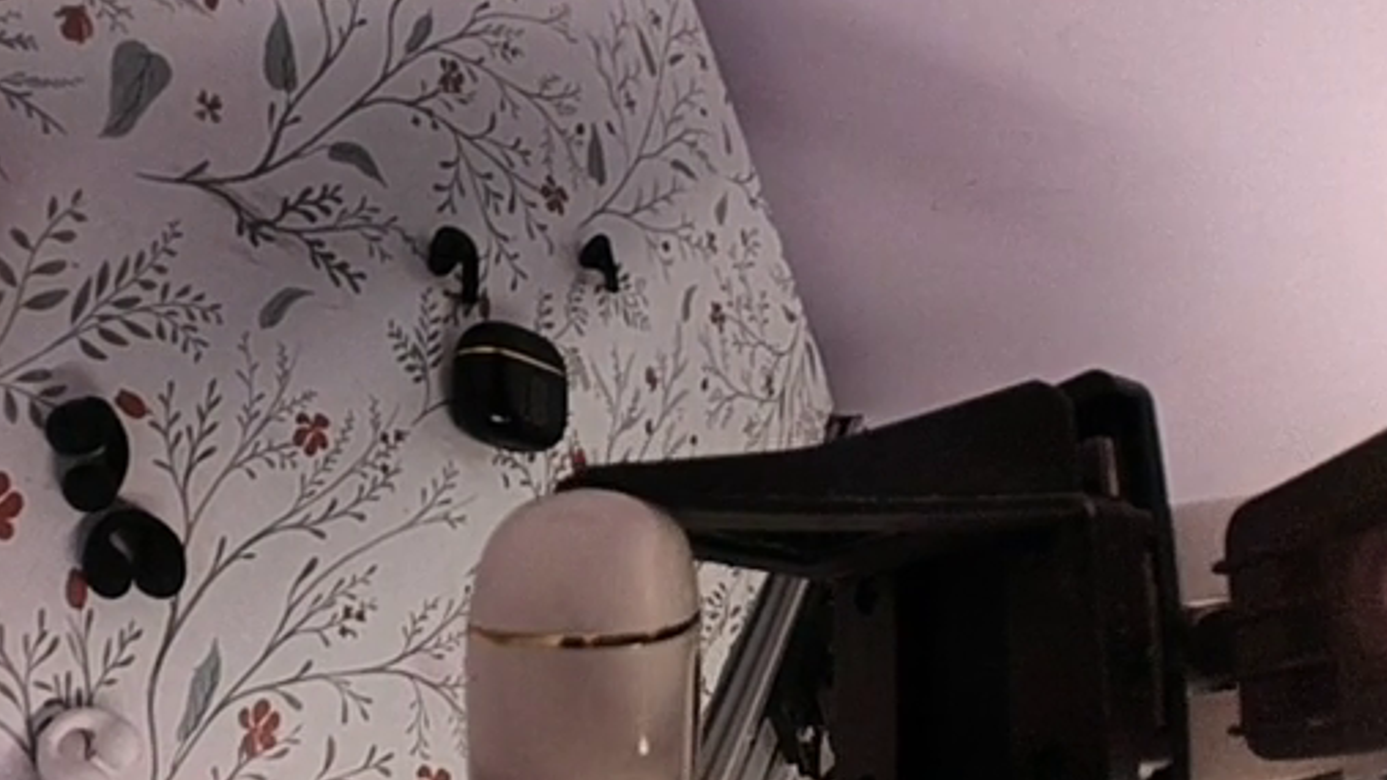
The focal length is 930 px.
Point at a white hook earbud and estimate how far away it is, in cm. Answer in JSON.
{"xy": [86, 745], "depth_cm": 18.6}
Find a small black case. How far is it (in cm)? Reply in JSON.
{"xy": [507, 373], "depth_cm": 32.2}
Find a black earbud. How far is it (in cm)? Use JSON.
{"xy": [86, 431], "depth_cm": 19.6}
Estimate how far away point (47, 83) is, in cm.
20.5
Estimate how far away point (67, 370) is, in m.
0.20
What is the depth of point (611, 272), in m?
0.42
